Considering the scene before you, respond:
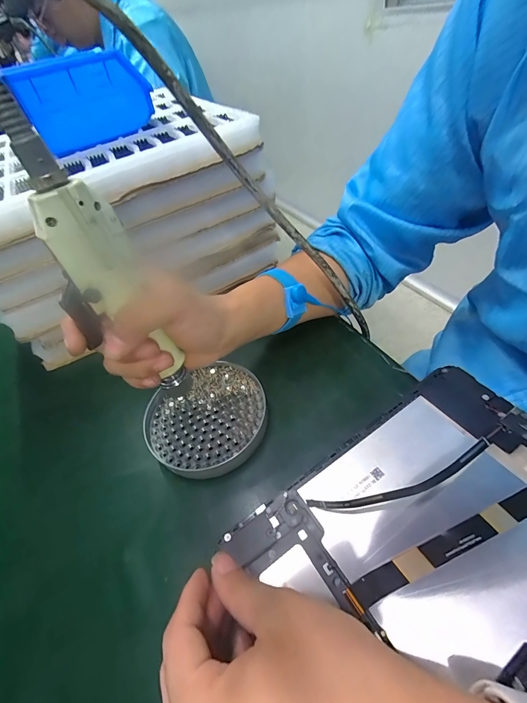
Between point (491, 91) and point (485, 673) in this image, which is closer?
point (485, 673)

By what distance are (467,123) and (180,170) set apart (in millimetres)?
250

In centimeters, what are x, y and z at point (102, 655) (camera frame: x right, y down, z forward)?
(-11.0, 20.7, 21.8)

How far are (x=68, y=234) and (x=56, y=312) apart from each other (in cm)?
20.8

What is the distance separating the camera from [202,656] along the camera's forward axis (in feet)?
0.476

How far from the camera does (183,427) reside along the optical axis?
302 mm

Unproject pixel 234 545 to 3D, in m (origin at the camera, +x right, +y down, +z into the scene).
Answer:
(-0.019, 0.131, 0.216)

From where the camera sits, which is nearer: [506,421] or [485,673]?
[485,673]

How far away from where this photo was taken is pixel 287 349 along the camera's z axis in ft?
1.172

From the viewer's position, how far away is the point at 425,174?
10.78 inches

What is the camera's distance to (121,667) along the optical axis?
21.0cm

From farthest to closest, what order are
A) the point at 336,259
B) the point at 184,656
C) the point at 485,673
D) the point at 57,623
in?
the point at 336,259 > the point at 57,623 > the point at 485,673 > the point at 184,656

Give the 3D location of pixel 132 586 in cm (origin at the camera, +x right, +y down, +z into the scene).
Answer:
(-9.7, 17.4, 23.7)

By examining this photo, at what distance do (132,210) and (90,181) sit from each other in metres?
0.043

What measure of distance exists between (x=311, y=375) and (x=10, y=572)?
0.307 m

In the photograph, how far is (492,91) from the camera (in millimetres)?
207

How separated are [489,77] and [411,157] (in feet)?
0.244

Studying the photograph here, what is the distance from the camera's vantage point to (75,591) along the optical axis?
243mm

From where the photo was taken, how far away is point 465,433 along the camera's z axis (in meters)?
0.245

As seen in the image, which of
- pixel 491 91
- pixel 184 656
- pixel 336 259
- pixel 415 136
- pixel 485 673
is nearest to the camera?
pixel 184 656

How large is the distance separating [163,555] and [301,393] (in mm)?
180

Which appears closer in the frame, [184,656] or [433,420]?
[184,656]

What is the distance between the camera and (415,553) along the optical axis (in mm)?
201
